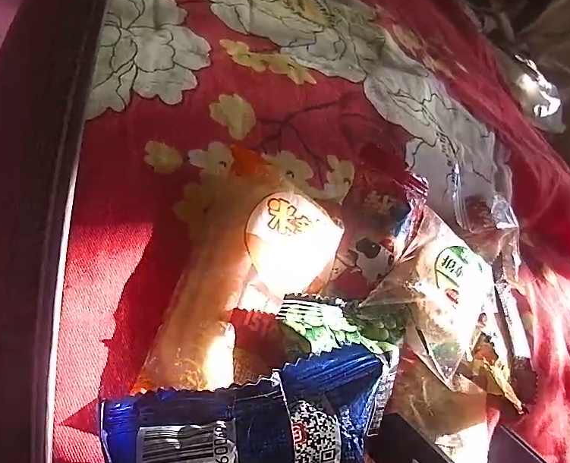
**In this photo, does pixel (351, 286) lie less than 40 cm from the point the shot was taken from? Write 1 for yes and 0 for no.**
1

**Distance from camera: which is greater, pixel (439, 214) or pixel (199, 260)?**
pixel (439, 214)

**How far away does pixel (189, 313) sit from the point where this was shot?**
around 13.5 cm

**what is distance between pixel (319, 17) and pixel (189, 313)**
around 25.2 cm

**What is the distance between the camera and pixel (233, 398)?**
around 9.0 cm

**Give me the depth of pixel (15, 190).**
around 13.5 cm

